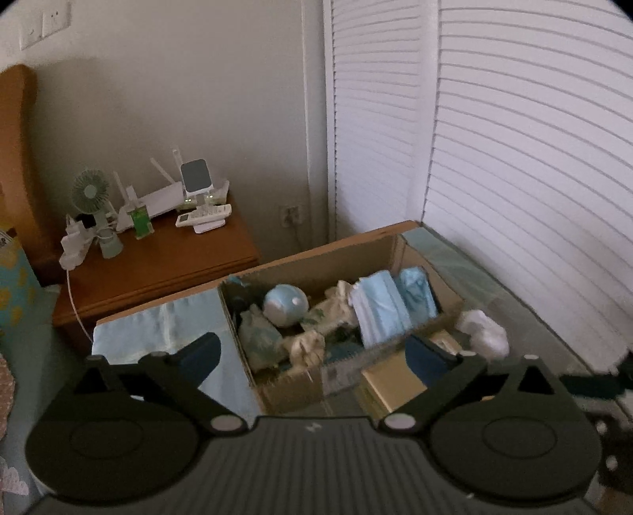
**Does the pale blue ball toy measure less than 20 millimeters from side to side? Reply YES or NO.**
NO

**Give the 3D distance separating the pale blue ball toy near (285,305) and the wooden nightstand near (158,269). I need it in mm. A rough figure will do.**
362 millimeters

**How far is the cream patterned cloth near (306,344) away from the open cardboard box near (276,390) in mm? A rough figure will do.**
52 millimeters

